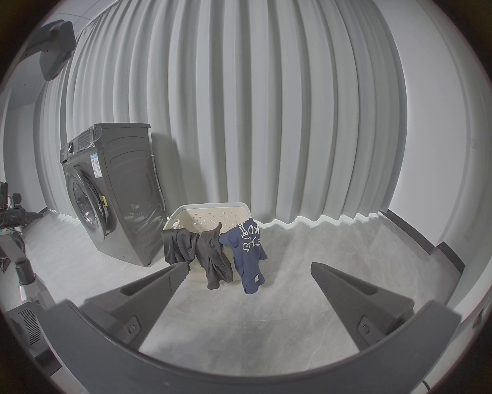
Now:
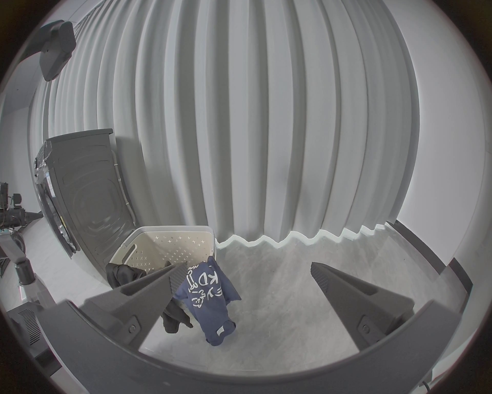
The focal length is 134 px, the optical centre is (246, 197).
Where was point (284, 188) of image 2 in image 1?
[293, 178]
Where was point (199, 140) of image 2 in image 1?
[227, 139]
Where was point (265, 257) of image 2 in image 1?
[278, 235]
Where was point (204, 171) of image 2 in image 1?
[230, 164]
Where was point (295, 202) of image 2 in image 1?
[301, 190]
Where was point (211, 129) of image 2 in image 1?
[239, 131]
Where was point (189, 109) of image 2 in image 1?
[220, 113]
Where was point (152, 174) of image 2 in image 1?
[185, 165]
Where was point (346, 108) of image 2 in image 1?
[341, 117]
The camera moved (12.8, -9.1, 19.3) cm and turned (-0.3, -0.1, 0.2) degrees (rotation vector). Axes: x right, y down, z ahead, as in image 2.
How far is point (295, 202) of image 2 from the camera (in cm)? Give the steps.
Match in image 1: (301, 190)
Lens distortion: small
Without the rotation = (301, 190) rotated by (0.3, 0.1, -0.2) degrees = (301, 189)
Shift in y = 189 - 202 = -13 px
Pixels from centre = 189 - 197 = -8 px
Depth = (focal length * move down - pixels from centre * move ahead) / shift = (134 * (-9.1) - (-8) * 19.3) / (-13) = (-1219.4 - (-154.4)) / (-13) = -1065 / (-13) = 81.9 cm
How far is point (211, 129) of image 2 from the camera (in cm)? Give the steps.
Match in image 1: (239, 131)
Lens distortion: too large to triangulate
Estimated depth ~ 59.8 cm
